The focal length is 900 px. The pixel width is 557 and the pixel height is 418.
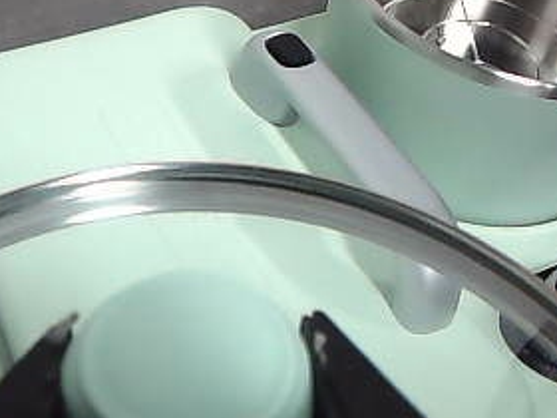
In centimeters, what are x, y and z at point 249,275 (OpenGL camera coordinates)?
(-1.0, -2.3, -30.9)

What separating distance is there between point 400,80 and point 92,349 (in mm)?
297

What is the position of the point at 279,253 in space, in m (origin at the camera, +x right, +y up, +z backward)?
(0.000, -0.016, -0.326)

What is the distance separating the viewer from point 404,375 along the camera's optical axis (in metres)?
0.326

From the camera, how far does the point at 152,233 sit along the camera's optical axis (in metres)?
0.292

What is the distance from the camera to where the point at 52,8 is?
0.562 m

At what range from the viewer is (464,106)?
0.375m

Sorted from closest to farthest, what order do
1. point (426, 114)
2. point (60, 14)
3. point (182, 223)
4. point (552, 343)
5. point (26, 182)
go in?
point (552, 343), point (182, 223), point (26, 182), point (426, 114), point (60, 14)

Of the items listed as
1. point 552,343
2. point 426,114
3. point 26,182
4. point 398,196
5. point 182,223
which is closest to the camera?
point 552,343

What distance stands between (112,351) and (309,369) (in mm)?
23

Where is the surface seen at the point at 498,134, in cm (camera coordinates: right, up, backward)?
(9.0, 3.1, -38.1)

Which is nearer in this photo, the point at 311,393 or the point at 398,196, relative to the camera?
the point at 311,393

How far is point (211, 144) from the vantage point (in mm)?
390

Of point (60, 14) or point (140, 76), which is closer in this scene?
point (140, 76)

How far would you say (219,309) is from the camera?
11.3cm

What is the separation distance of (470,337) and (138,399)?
0.849 feet

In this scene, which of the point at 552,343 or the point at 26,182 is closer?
the point at 552,343

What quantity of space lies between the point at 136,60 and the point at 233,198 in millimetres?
253

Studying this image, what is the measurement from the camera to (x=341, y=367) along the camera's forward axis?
0.343 ft

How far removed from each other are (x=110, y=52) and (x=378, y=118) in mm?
129

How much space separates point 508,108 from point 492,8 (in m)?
0.131

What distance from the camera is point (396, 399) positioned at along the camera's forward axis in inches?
3.88

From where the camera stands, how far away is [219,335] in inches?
4.29
